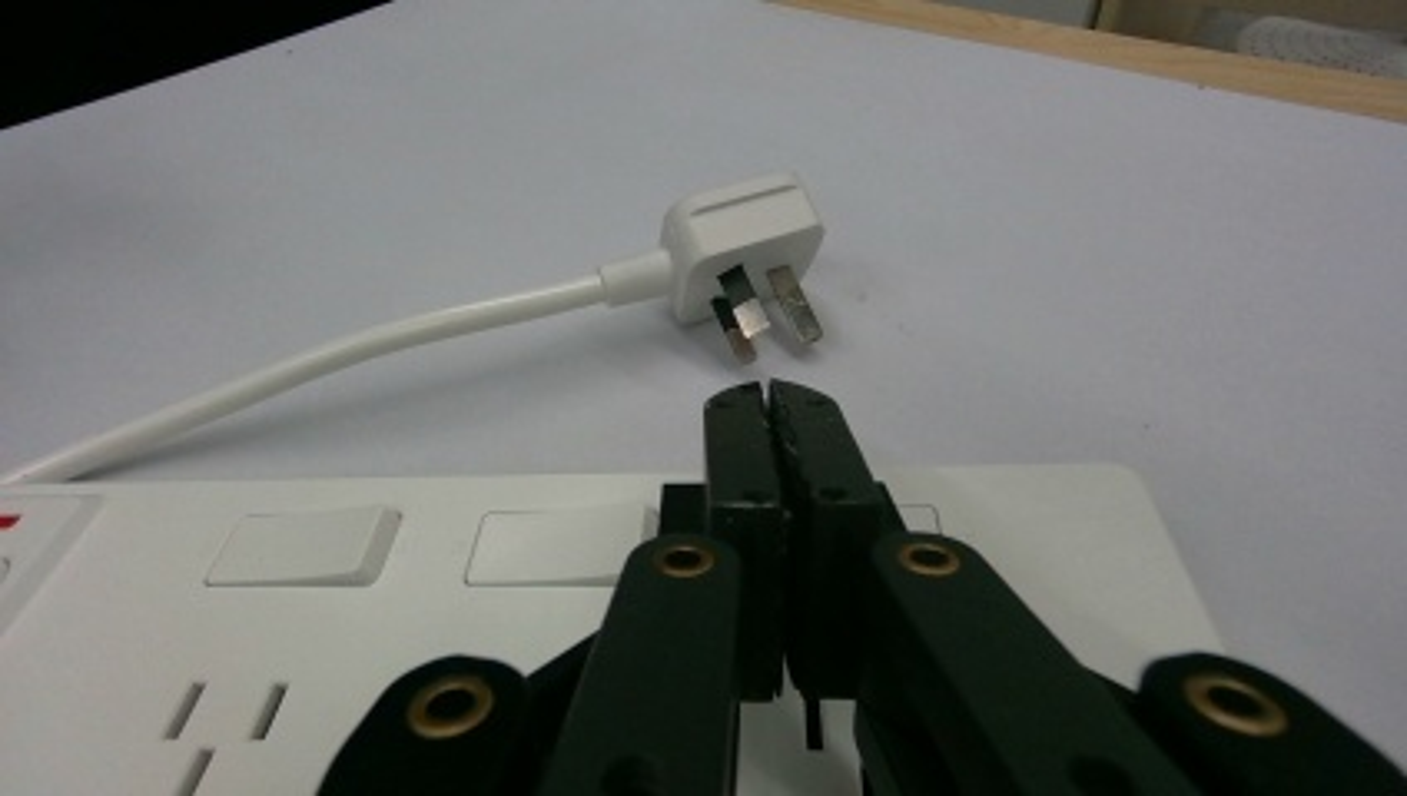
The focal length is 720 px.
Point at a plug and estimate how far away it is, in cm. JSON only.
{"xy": [741, 240], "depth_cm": 16.0}
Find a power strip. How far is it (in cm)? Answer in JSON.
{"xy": [227, 618], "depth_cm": 10.9}
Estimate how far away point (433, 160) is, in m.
0.270
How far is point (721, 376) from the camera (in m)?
0.174
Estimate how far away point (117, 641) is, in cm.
10.9
